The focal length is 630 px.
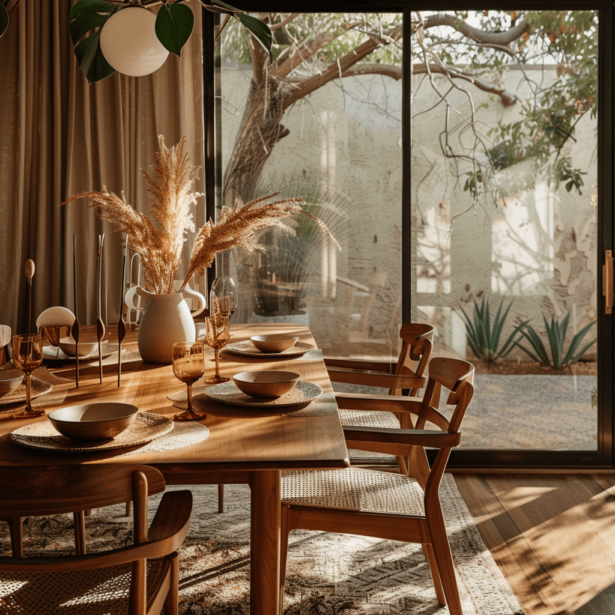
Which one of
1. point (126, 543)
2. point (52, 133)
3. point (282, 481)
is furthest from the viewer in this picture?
point (52, 133)

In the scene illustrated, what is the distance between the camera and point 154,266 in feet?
6.86

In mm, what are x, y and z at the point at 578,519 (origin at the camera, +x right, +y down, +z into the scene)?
(1167, 914, 2717)

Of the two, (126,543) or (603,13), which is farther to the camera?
(603,13)

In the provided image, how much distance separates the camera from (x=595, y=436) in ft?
11.3

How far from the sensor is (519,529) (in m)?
2.62

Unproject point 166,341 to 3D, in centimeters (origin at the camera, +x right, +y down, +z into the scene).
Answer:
(-46, 11, 208)

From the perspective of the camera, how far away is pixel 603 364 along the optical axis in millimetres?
3416

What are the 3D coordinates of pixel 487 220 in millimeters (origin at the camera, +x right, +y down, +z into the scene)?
(987, -475, 3453)

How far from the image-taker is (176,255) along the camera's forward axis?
211 centimetres

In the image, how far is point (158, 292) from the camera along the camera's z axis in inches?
85.0

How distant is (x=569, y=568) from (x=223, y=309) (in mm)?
1564

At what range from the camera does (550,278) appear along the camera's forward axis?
3457mm

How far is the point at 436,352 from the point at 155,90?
6.76ft

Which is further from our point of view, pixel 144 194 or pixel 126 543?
pixel 144 194

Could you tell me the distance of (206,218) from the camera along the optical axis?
3.45 m

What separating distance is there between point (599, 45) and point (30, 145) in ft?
9.95

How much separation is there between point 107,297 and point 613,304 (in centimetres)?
268

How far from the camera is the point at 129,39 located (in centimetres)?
213

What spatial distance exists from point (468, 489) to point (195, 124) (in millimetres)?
2323

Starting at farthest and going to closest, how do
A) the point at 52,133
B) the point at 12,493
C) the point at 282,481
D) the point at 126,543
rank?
1. the point at 52,133
2. the point at 126,543
3. the point at 282,481
4. the point at 12,493

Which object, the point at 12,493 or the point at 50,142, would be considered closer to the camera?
the point at 12,493

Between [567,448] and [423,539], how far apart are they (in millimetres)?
2122
